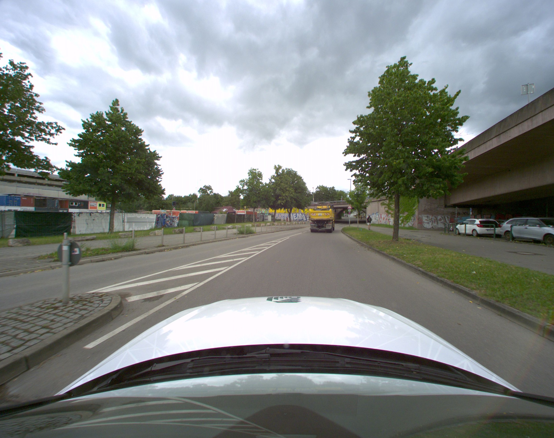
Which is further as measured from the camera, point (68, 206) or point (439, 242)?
point (68, 206)

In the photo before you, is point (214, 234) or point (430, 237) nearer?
point (430, 237)

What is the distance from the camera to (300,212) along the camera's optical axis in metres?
65.2

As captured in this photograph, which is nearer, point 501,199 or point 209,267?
point 209,267

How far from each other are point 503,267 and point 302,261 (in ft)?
17.6

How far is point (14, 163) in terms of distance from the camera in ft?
34.9

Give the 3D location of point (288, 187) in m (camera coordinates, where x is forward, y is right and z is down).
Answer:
(45.74, 1.70, -6.55)

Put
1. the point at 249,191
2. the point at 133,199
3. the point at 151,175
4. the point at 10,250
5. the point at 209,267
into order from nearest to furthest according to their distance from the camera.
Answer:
the point at 209,267, the point at 10,250, the point at 151,175, the point at 133,199, the point at 249,191

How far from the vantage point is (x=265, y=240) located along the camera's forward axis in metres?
15.1

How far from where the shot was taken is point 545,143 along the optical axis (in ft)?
42.8

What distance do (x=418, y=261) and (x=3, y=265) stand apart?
41.5ft

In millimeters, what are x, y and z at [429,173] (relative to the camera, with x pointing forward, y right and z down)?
(10063, 7216, -2133)

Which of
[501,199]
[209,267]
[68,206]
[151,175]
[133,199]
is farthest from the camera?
[68,206]

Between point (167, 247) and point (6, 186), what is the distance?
4147 inches

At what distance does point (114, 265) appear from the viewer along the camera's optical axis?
6.74 meters

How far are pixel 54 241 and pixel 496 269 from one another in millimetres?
18459

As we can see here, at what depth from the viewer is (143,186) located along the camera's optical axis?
16972 mm

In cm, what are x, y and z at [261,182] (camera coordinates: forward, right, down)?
(3631, -336, -613)

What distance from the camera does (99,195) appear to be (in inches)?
619

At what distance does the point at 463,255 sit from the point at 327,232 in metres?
16.4

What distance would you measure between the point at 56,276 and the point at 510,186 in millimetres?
28525

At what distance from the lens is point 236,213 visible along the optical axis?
46.2 meters

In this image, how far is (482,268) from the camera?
205 inches
